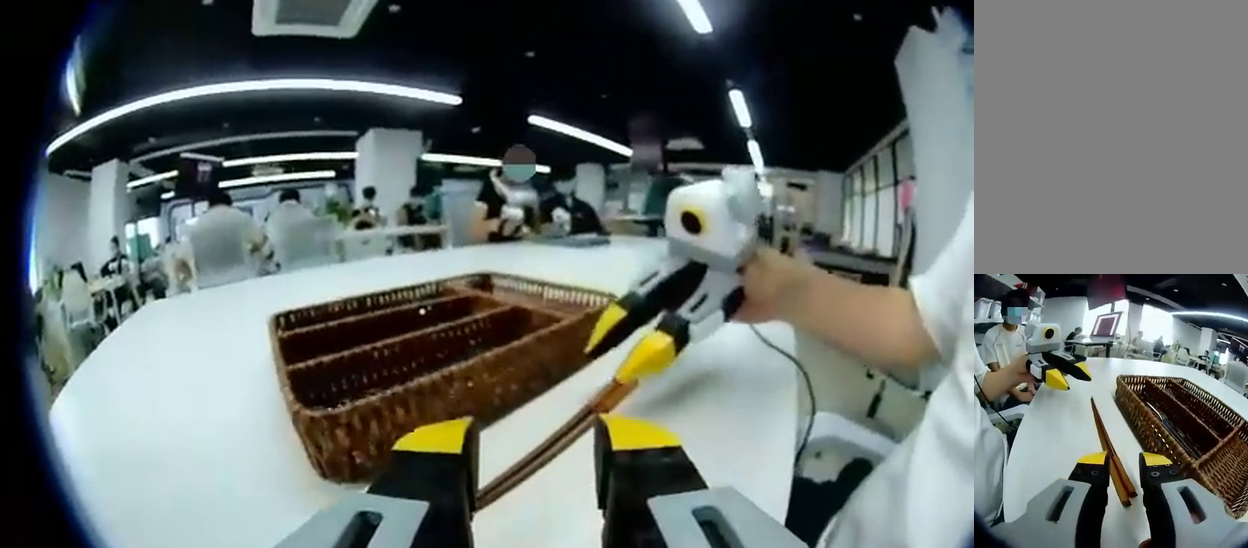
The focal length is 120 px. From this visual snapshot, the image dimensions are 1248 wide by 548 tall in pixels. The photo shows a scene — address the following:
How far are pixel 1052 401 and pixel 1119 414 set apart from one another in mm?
153

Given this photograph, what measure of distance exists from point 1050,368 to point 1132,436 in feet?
0.579

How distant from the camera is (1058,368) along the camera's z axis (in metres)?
0.227

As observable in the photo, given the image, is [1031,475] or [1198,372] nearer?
[1031,475]

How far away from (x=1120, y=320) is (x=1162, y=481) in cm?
90.2

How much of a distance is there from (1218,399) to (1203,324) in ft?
18.709

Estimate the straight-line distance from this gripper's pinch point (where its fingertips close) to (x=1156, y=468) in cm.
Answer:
5.1

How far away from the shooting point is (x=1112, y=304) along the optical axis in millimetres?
682

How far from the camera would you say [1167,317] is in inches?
126.63

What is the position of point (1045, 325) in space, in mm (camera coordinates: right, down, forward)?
(-138, -166, 170)

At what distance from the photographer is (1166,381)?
0.323 m

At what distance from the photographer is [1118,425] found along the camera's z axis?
0.206 meters

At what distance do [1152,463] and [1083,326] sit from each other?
4.140 m

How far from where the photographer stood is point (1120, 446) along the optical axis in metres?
0.169

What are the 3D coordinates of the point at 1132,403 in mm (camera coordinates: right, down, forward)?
(37, -12, 203)

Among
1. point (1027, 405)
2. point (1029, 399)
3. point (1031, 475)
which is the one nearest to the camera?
point (1031, 475)

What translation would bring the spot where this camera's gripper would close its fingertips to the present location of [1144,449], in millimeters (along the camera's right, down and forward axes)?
(24, 12, 38)

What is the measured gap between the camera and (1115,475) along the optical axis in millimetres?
129

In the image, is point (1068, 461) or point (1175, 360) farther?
point (1175, 360)

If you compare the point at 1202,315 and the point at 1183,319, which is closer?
the point at 1202,315

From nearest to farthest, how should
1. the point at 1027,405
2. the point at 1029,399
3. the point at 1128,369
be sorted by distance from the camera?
1. the point at 1027,405
2. the point at 1128,369
3. the point at 1029,399

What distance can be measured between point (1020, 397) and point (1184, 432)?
0.772 m

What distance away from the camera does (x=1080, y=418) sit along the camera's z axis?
8.47 inches

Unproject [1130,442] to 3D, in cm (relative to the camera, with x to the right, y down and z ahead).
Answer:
(2.9, 4.8, 17.6)

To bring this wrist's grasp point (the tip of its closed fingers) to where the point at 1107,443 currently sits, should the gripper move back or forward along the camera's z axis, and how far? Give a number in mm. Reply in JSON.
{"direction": "forward", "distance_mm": 41}

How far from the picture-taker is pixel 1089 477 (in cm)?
7.4

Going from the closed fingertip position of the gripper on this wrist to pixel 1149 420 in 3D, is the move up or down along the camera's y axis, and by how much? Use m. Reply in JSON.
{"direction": "up", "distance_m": 0.033}
